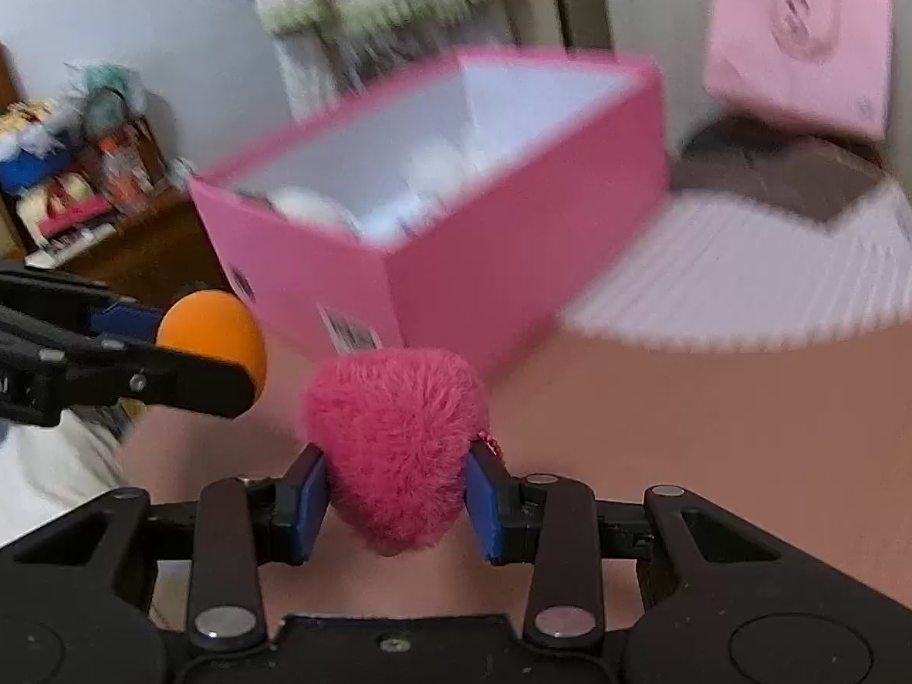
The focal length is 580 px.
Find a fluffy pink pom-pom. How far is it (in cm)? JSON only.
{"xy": [397, 435], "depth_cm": 13.8}
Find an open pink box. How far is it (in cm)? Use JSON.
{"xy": [464, 238], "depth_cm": 26.1}
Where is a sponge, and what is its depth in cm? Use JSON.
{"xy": [214, 331], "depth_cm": 19.3}
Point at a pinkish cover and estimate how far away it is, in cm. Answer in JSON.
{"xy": [734, 435], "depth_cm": 23.6}
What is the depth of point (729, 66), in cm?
72.4
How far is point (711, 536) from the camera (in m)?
0.077
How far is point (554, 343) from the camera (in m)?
0.317
